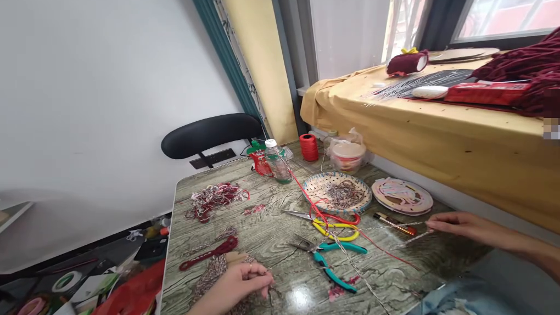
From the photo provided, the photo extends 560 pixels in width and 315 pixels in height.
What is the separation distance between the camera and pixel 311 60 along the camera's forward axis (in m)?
0.516

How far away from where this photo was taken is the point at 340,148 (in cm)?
49.0

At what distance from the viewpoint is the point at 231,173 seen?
723 millimetres

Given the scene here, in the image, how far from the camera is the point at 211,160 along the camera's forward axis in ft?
3.474

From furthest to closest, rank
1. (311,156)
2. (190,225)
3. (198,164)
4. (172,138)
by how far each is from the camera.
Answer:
(198,164)
(172,138)
(311,156)
(190,225)

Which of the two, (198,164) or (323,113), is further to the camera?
(198,164)

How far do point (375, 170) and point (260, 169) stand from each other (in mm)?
392

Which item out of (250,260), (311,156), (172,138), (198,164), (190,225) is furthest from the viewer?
(198,164)

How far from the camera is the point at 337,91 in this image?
19.54 inches

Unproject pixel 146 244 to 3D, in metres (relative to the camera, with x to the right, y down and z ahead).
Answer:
(-0.831, 0.718, 1.148)

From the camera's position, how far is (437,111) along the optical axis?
302 mm

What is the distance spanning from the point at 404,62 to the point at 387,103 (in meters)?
0.259

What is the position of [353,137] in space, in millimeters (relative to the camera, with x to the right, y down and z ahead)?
(209, -78, 487)

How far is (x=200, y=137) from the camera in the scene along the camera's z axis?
785 mm

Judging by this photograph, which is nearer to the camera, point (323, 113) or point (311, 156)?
point (323, 113)

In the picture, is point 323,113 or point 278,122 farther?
point 278,122

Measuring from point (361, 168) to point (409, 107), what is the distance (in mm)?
324

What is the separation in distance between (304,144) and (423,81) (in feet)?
1.325

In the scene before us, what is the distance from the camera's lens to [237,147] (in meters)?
1.099

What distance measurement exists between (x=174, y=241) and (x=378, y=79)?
897mm

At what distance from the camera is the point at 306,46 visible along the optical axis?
502 millimetres

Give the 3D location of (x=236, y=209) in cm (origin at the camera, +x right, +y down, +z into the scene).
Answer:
(-13.5, 21.3, 56.3)

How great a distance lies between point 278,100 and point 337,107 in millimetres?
253
